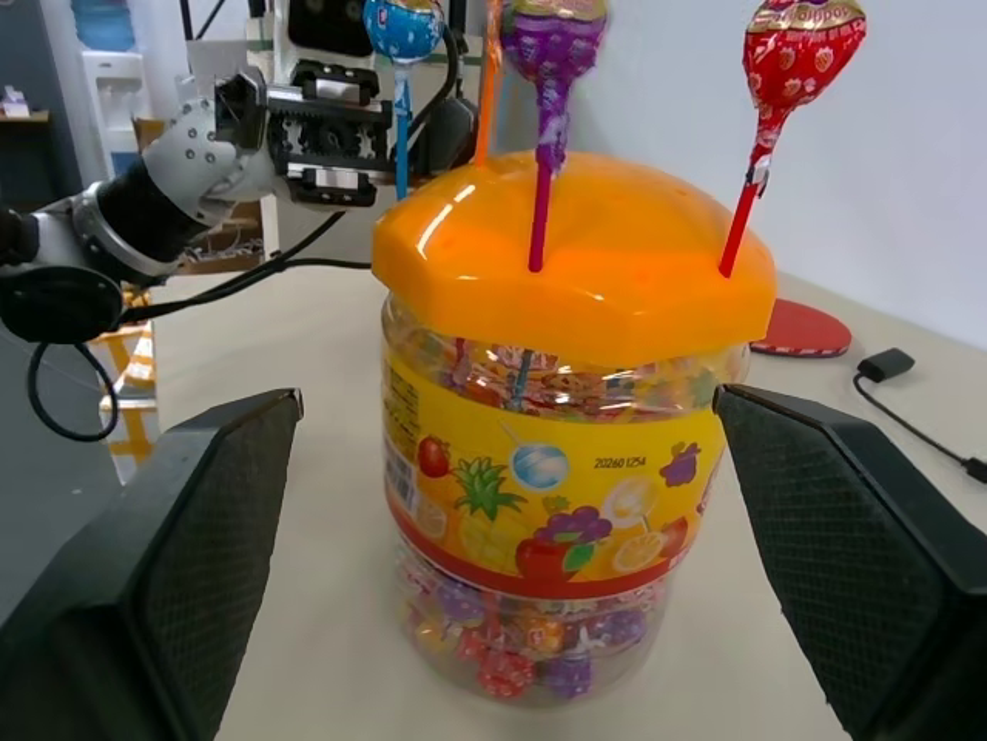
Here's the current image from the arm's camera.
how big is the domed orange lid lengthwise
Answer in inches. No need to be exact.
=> 5 in
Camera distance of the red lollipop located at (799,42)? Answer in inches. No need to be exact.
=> 6 in
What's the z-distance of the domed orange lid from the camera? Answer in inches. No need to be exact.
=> 6 in
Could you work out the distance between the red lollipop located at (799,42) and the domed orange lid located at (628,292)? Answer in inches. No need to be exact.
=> 3 in
